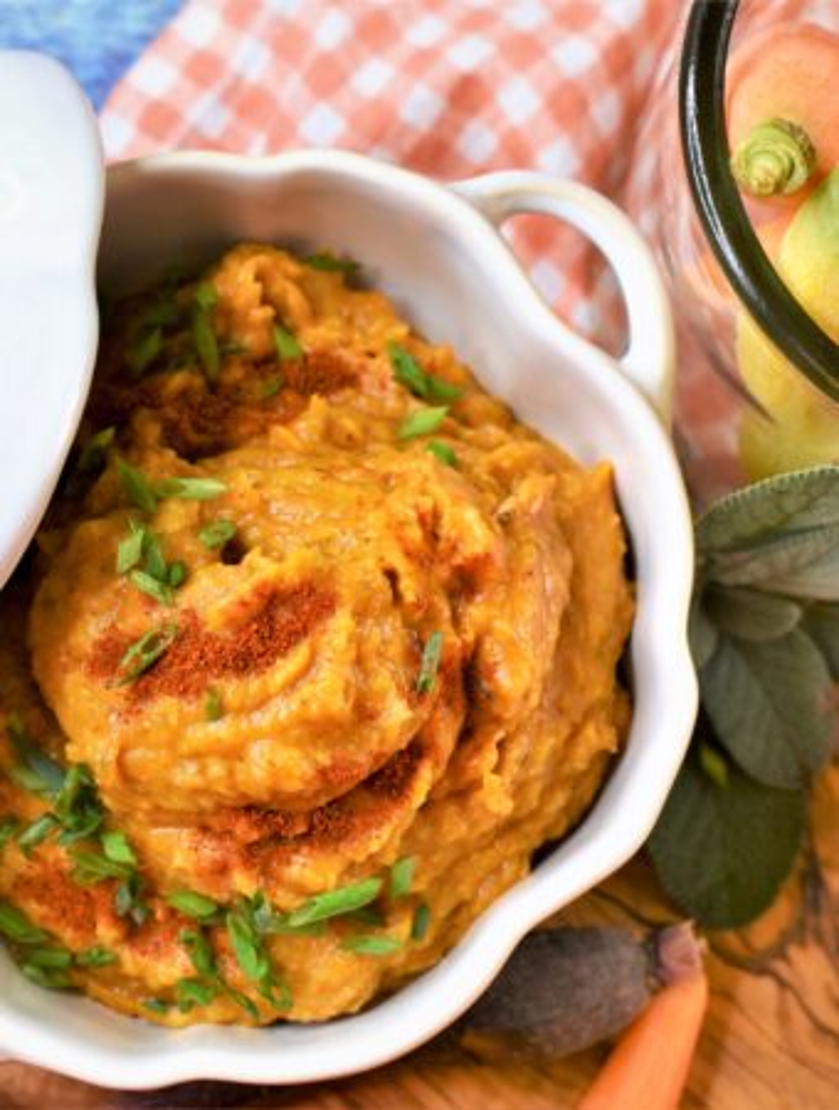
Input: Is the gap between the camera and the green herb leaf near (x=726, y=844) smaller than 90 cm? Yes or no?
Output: yes
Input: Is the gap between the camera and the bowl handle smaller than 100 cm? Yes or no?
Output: yes
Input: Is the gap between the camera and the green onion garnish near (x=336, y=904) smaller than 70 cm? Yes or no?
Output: yes
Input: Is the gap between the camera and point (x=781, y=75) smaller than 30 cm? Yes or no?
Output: no
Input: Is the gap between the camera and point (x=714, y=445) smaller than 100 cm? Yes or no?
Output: yes
